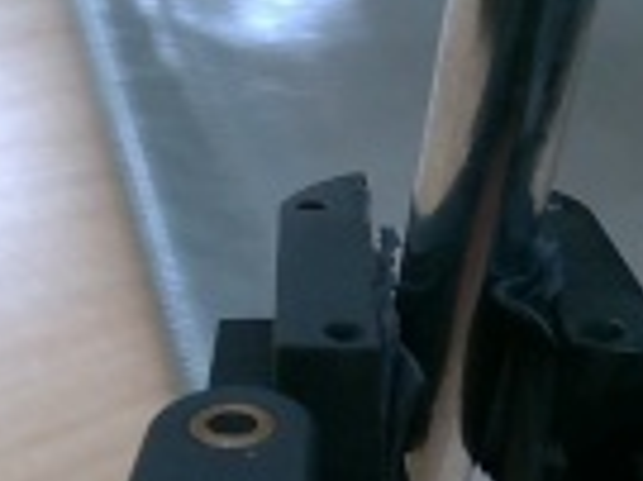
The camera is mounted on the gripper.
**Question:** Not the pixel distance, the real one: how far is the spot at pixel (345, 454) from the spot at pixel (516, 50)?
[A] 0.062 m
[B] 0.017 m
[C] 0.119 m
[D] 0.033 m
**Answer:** [D]

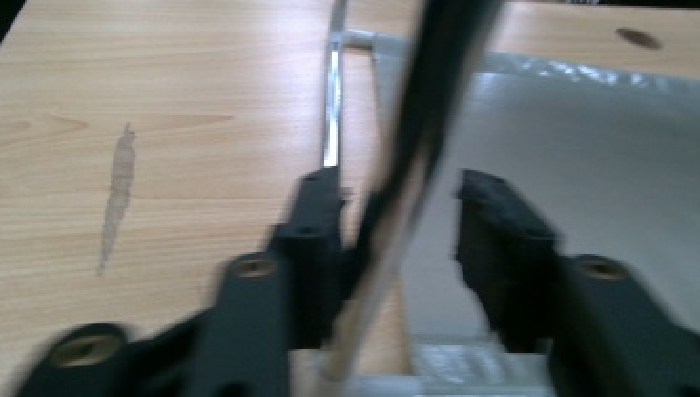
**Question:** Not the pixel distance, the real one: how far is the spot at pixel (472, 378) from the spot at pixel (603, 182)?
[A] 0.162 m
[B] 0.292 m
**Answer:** [A]

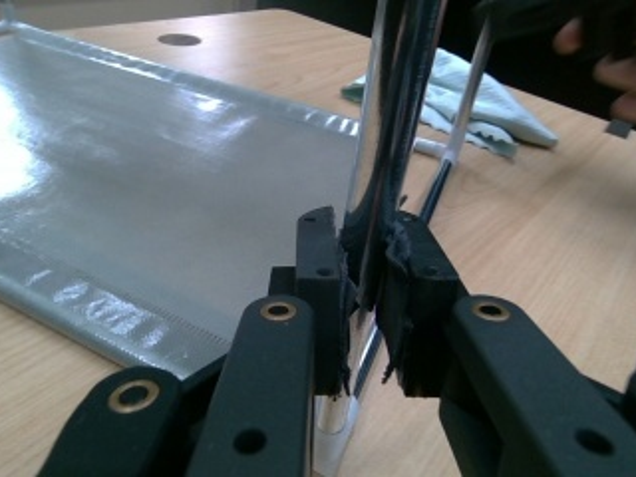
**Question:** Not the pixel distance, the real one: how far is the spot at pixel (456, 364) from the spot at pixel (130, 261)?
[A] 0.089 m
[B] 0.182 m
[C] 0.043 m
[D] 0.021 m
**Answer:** [B]

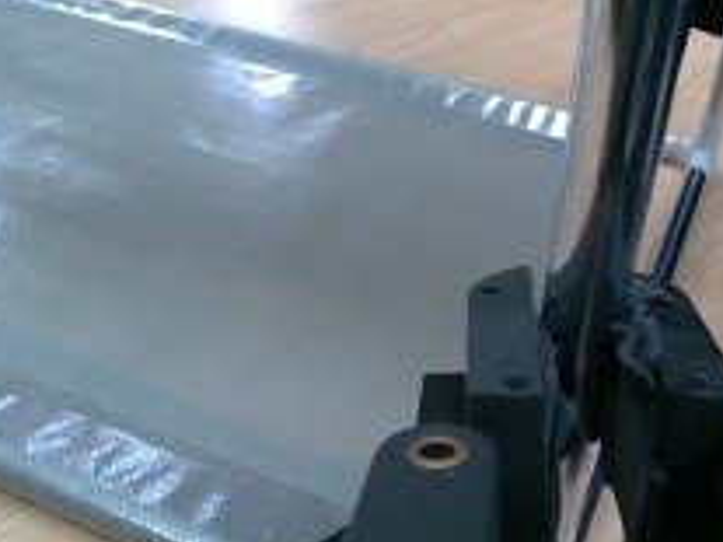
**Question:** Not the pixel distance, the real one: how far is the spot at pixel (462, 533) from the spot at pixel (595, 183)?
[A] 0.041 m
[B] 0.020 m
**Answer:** [A]

